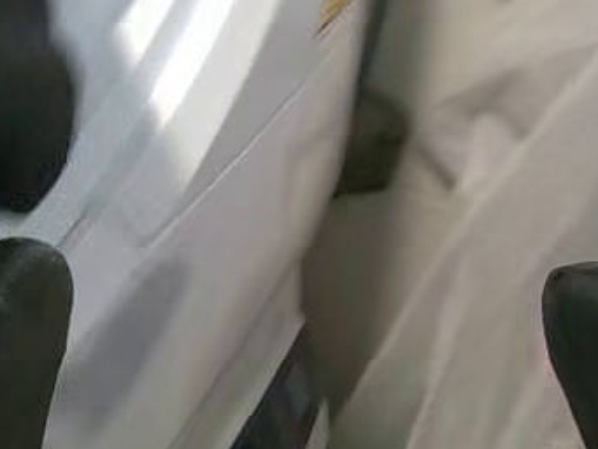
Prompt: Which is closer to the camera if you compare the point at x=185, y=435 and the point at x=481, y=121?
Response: The point at x=185, y=435.

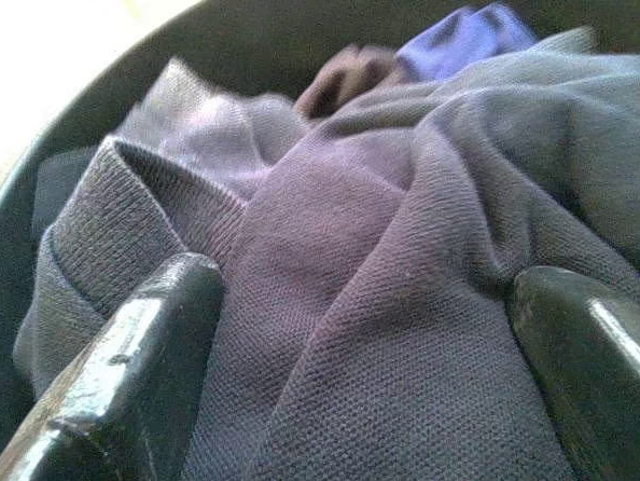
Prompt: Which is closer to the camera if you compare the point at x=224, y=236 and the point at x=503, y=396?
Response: The point at x=503, y=396.

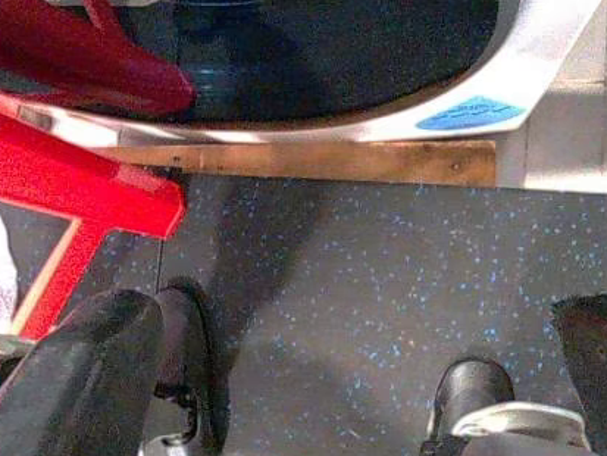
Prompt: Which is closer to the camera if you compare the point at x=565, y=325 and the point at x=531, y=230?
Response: The point at x=565, y=325.

